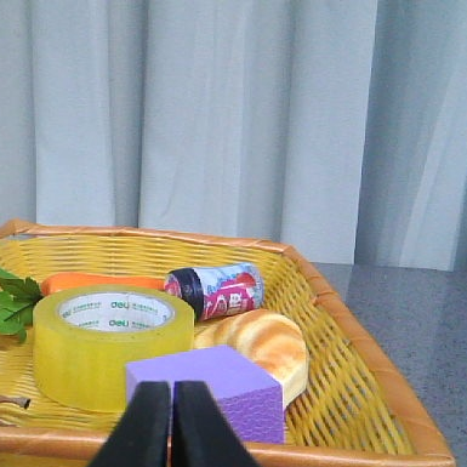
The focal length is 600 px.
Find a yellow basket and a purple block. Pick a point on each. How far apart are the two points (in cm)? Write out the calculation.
Yellow basket: at (362, 436), depth ≈ 28.4 cm
Purple block: at (249, 394), depth ≈ 26.4 cm
Difference across the image ≈ 6.0 cm
Depth difference = 28.4 − 26.4 = 2.0 cm
Total distance = √(difference across the image² + depth difference²) = √(6.0² + 2.0²) = 6.3 cm
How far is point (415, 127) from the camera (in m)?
0.701
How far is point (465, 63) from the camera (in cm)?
66.0
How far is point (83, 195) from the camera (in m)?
0.737
